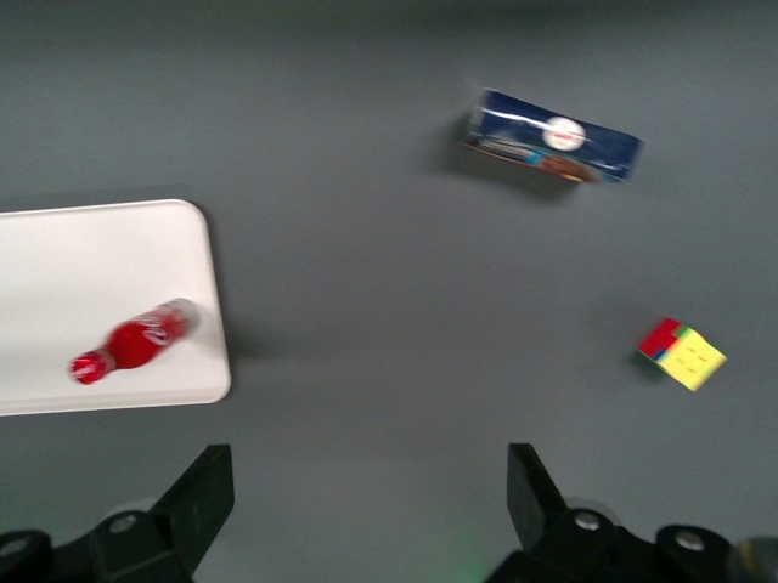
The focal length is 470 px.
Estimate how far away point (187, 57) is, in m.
0.54
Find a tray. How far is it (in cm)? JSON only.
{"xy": [85, 266], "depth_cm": 59.2}
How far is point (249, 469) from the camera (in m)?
0.65
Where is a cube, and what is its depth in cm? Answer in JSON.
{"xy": [682, 354], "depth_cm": 54.9}
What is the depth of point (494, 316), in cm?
60.0
